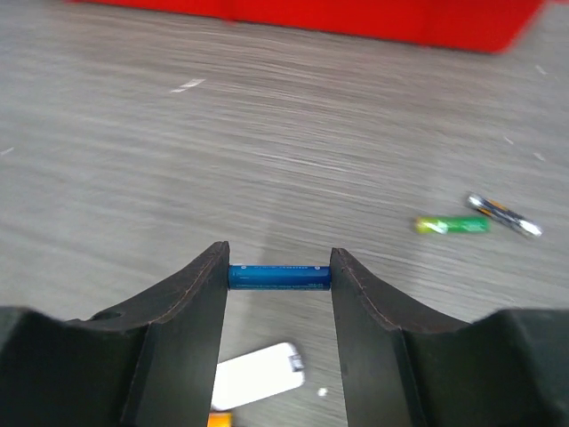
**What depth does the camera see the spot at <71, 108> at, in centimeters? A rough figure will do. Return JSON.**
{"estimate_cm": 28}

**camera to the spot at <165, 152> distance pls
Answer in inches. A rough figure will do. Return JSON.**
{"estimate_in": 10}

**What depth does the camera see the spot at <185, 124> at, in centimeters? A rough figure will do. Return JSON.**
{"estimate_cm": 26}

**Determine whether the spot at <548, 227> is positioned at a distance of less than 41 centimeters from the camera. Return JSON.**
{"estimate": true}

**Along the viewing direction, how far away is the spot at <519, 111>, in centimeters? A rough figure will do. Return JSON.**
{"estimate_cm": 23}

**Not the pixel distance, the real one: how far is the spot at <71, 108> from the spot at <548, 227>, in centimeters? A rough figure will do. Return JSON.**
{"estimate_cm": 36}

